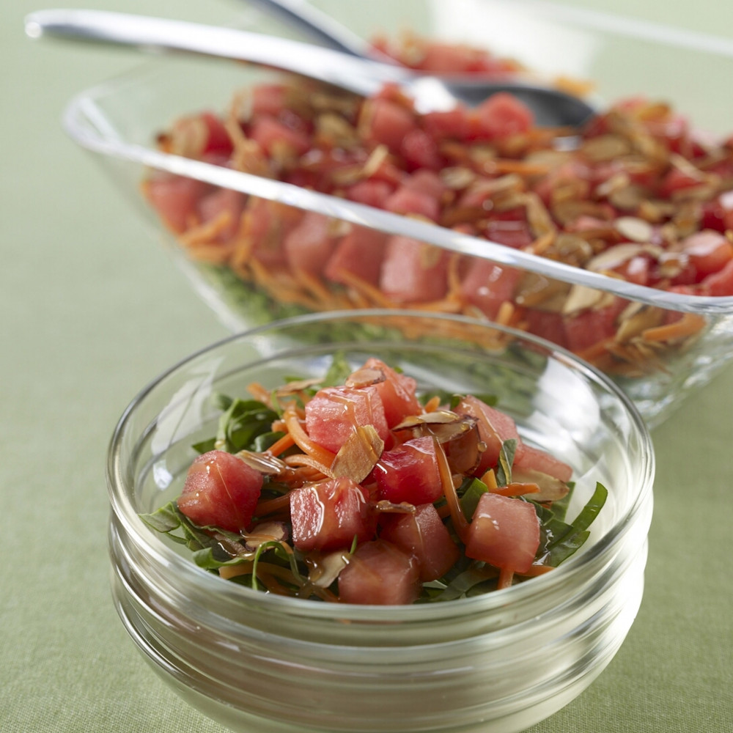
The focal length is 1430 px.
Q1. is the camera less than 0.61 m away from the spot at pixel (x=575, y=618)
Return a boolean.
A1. True

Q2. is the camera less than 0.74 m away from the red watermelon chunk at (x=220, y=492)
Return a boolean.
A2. True

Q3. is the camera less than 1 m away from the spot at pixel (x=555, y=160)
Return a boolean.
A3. True

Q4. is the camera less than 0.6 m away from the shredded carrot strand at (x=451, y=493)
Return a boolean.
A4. True

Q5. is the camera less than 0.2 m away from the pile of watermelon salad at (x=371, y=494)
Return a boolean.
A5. False

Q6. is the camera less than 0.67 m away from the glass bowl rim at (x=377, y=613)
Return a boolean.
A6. True

